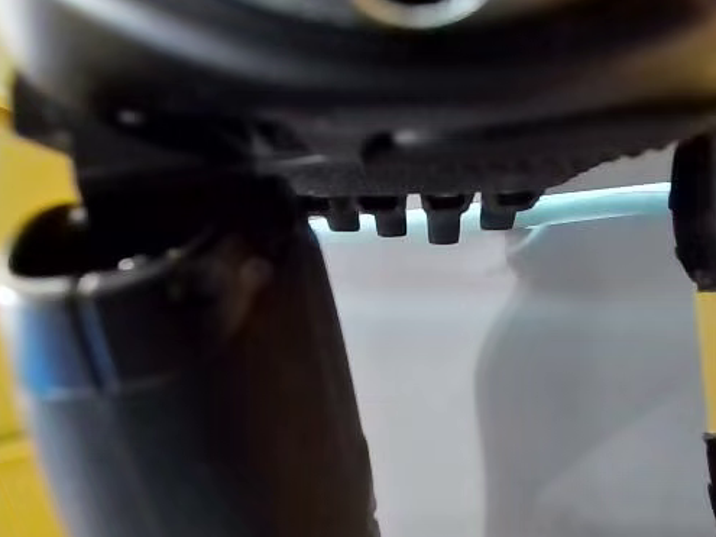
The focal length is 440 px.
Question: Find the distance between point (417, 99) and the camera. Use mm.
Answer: Looks like 56mm.

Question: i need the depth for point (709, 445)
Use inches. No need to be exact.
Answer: It's about 4in away.

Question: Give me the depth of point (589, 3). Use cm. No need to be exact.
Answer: I'd say 4cm.

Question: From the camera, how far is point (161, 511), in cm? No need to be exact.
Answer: It's about 5cm away.

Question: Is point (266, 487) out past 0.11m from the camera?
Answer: no

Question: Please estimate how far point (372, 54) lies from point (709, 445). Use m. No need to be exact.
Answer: roughly 0.11m

